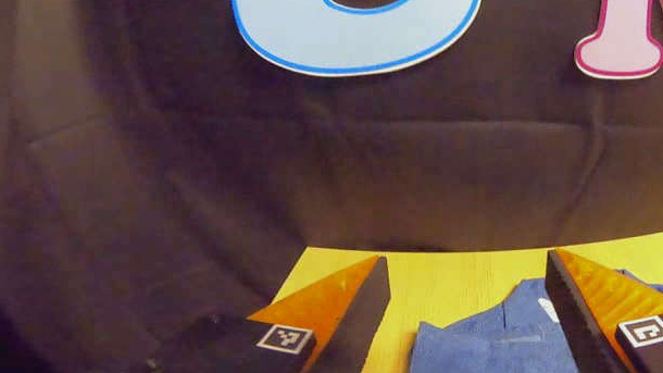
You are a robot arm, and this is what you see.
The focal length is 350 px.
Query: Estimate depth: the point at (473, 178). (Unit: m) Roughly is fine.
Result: About 0.45 m.
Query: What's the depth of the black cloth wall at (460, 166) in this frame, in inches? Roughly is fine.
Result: Estimated at 17 in.
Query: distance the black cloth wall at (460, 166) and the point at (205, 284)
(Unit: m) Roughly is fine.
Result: Looks like 0.59 m.
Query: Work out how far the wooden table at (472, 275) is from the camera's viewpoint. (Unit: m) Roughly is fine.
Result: Estimated at 0.49 m.
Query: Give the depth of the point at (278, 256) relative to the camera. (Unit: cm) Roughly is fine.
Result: Depth: 68 cm.
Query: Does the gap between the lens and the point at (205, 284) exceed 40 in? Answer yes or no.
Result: No.
